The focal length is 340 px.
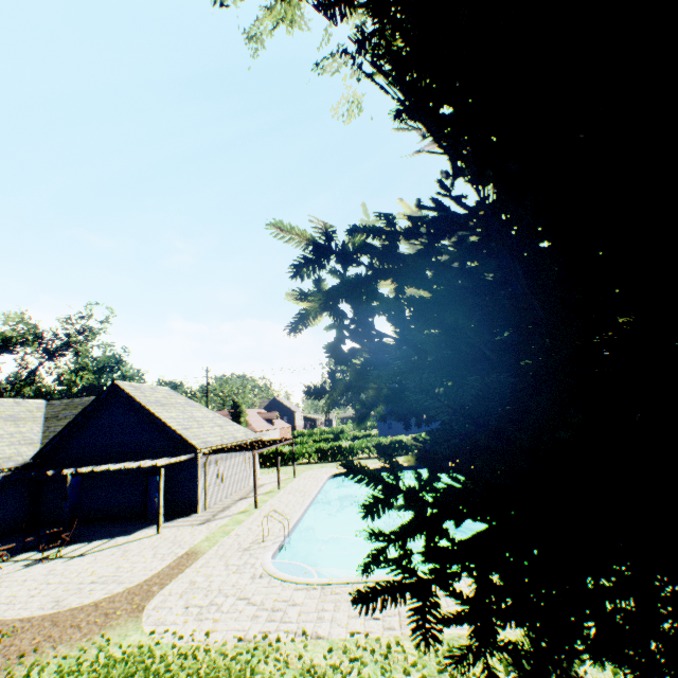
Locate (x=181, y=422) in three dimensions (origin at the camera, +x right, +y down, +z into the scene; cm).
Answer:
(-977, 517, 2106)

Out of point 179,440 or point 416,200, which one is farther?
point 179,440

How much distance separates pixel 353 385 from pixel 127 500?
2135 centimetres

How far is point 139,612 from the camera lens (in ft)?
29.0

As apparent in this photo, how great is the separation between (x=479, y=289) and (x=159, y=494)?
17.8m

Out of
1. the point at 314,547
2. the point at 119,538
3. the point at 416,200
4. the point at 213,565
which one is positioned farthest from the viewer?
the point at 314,547

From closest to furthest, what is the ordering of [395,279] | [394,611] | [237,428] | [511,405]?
[395,279] < [511,405] < [394,611] < [237,428]

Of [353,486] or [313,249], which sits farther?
[353,486]

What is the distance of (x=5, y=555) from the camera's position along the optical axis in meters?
14.6

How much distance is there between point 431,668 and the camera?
5.98 meters

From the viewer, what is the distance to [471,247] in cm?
412

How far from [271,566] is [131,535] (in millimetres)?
9237

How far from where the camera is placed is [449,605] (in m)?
7.83

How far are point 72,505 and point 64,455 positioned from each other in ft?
9.77

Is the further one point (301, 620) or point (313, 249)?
point (301, 620)

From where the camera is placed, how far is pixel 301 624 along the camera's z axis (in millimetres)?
7641

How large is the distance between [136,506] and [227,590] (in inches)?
510

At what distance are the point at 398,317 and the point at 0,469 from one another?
24.5 meters

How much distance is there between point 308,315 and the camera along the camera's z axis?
12.7 ft

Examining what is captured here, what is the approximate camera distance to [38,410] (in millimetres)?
24766

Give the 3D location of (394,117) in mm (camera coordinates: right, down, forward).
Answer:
(589, -2350, 3590)

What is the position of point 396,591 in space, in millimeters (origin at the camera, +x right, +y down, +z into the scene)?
(418, 1828, 2453)

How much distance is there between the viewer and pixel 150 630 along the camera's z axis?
7.83 metres
